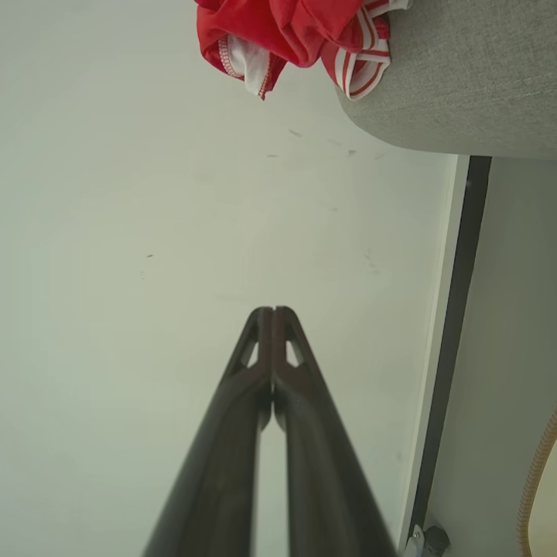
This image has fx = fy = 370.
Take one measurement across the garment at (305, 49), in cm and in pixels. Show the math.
Real span ~ 13.7 cm
Edge pixels: (200, 49), (388, 49)
Apparent span = 388 - 200 = 188 px
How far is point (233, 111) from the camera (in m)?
0.554
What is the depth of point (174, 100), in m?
0.536
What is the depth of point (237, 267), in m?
0.659
